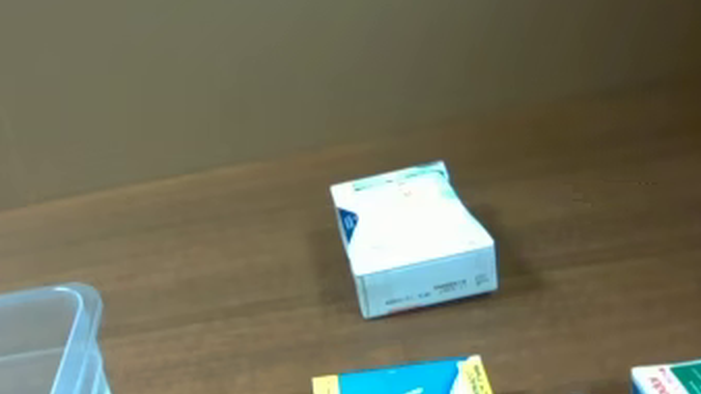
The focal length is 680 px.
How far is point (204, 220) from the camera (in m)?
0.554
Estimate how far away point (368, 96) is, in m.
0.612
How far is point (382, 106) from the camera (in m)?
0.616
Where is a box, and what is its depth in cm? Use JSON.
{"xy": [417, 243], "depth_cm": 39.1}
